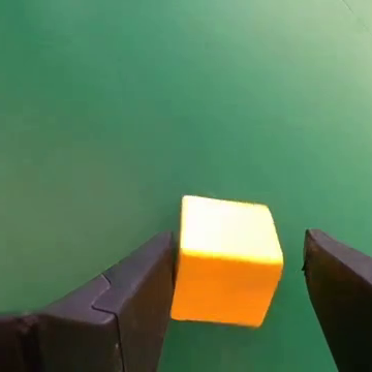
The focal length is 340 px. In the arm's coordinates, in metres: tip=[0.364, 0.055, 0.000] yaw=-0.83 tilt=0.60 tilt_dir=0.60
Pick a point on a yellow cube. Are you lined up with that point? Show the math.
Yellow cube: pixel (225, 258)
Going straight down, the gripper lands at: (242, 243)
Error right in the image ≈ -0.008 m
Error up in the image ≈ -0.005 m
Image right, in the arm's axes = (cos(yaw), sin(yaw)) = (cos(-0.83), sin(-0.83)) = (0.675, -0.738)
Image up, in the arm's axes = (-sin(yaw), cos(yaw)) = (0.738, 0.675)
Move = error right × image right + error up × image up = -0.008 × (0.675, -0.738) + (-0.005) × (0.738, 0.675) = (-0.009, 0.003) m
Goal = tip + move = (0.364, 0.055) + (-0.009, 0.003) = (0.355, 0.058) m
Distance to move = √((-0.009)² + 0.003²) = 0.009 m
Lined up (within 0.02 m)? 0.009 < 0.02, so yes
